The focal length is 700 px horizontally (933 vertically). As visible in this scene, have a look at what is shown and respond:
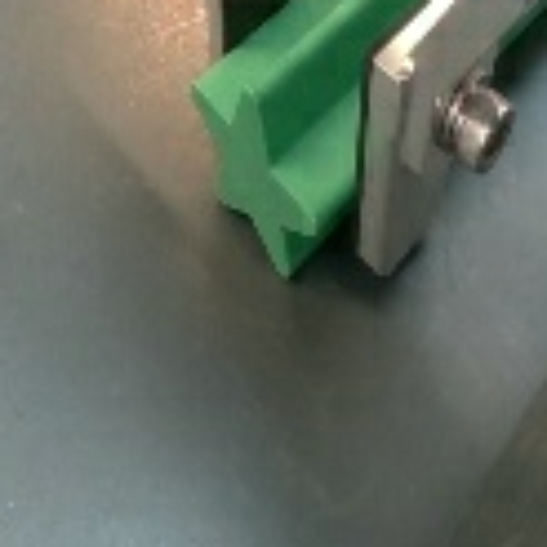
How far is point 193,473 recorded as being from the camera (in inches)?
4.99

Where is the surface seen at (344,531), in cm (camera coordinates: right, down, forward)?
(1.3, 3.4, 12.2)

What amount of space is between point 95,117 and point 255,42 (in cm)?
4.3

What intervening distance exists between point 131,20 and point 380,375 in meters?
0.093

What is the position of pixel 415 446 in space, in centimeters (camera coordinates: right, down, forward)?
(2.7, 2.4, 12.9)

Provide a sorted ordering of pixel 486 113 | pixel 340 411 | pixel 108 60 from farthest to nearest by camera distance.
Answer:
pixel 108 60 → pixel 340 411 → pixel 486 113

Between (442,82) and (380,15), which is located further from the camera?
(380,15)

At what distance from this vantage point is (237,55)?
0.141m

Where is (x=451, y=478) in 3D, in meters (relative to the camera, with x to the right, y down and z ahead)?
(0.033, 0.028, 0.126)

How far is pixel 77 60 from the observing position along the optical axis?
0.170 meters

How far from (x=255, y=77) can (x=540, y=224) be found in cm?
6.6

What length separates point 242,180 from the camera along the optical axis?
0.472 ft

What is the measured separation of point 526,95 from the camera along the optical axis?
0.541 feet

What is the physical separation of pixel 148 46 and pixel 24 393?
7.2 cm

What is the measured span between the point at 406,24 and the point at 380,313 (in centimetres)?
4.6

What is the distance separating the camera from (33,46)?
6.75 inches

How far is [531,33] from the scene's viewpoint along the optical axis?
0.570 ft

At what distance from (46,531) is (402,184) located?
79 millimetres

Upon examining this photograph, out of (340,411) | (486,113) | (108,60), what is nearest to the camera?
(486,113)

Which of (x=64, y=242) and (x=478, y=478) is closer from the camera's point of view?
(x=478, y=478)

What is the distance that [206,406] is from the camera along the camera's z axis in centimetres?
13.2

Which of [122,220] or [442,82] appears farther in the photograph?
[122,220]

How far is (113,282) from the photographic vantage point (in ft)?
0.472
